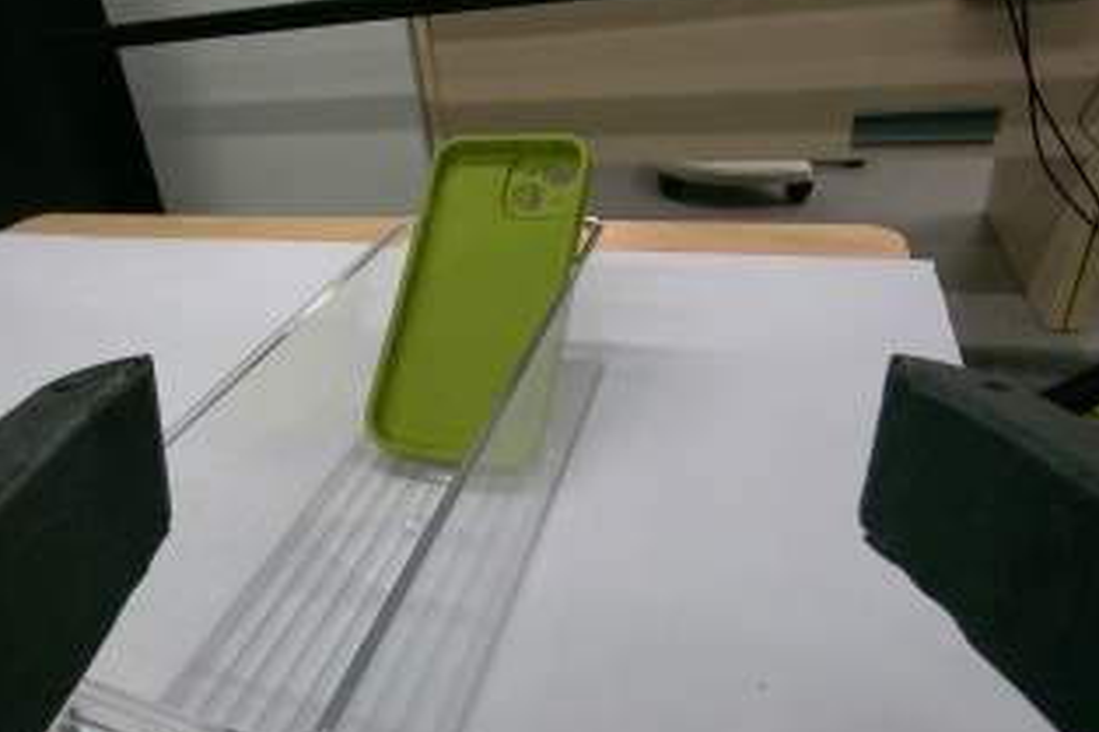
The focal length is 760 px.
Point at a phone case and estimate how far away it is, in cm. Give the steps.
Pixel: (491, 257)
Opposite edges: (435, 460), (523, 139)
Apparent span = sqrt((523 - 435)**2 + (460 - 139)**2) = 333 px
Real span ~ 15.2 cm
Distance from the camera = focal length * real span / apparent span = 760 * 15.2 / 333 = 34.7 cm
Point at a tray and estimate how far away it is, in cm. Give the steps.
Pixel: (302, 642)
Opposite edges: (175, 425), (527, 563)
Apparent span = sqrt((527 - 175)**2 + (563 - 425)**2) = 378 px
Real span ~ 12.7 cm
Distance from the camera = focal length * real span / apparent span = 760 * 12.7 / 378 = 25.5 cm
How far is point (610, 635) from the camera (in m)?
0.23
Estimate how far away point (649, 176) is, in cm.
225.2
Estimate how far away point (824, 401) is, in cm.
31.8
